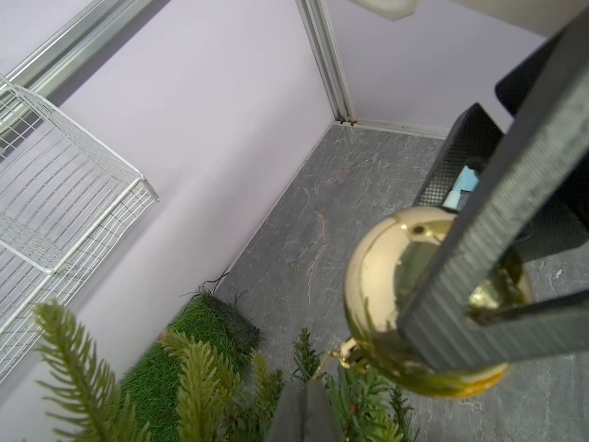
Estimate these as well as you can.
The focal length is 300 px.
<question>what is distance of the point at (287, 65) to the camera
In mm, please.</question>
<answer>Approximately 596 millimetres.</answer>
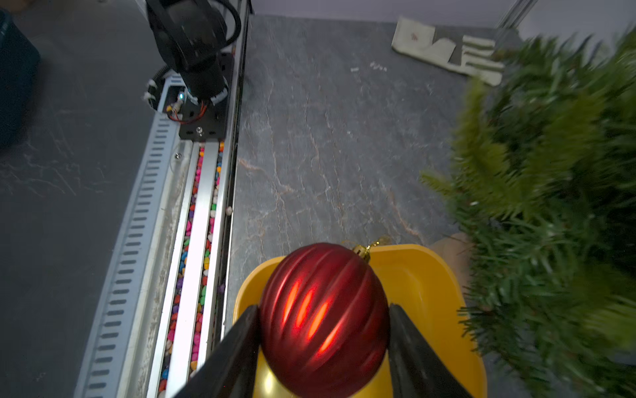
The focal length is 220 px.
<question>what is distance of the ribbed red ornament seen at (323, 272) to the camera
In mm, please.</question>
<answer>Approximately 84 millimetres.</answer>
